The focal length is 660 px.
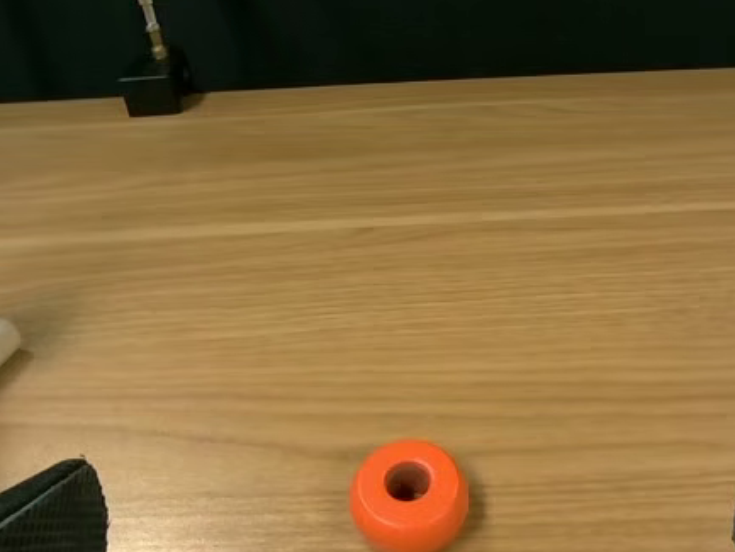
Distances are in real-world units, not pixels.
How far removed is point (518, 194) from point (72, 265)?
28.3 centimetres

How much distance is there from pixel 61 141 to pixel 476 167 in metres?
0.34

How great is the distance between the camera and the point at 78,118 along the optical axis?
1.950 feet

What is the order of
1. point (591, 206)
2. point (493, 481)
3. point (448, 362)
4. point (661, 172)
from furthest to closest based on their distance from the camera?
point (661, 172) → point (591, 206) → point (448, 362) → point (493, 481)

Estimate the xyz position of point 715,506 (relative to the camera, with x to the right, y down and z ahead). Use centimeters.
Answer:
(13.2, 8.8, 24.2)

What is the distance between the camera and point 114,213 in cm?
45.7

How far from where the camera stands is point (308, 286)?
1.229ft

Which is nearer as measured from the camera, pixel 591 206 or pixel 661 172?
pixel 591 206

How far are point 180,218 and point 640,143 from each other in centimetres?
33.2

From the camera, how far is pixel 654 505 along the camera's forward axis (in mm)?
246

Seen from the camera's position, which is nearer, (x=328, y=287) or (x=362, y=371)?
(x=362, y=371)

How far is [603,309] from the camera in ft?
1.10

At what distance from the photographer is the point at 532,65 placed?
2.222 feet

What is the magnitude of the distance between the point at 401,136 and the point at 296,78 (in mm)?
261

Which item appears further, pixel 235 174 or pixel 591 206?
pixel 235 174

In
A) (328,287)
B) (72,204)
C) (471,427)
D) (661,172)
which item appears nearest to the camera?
(471,427)

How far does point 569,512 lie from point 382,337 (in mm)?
126

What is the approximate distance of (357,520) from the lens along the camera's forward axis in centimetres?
23.9

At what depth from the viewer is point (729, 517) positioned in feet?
0.78

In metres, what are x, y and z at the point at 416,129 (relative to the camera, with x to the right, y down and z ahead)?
(0.040, -0.116, 0.520)

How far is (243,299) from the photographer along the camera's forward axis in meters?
0.37

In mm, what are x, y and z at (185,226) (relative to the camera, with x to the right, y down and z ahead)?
(-117, -32, 435)

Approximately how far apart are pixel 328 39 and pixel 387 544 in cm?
57.7
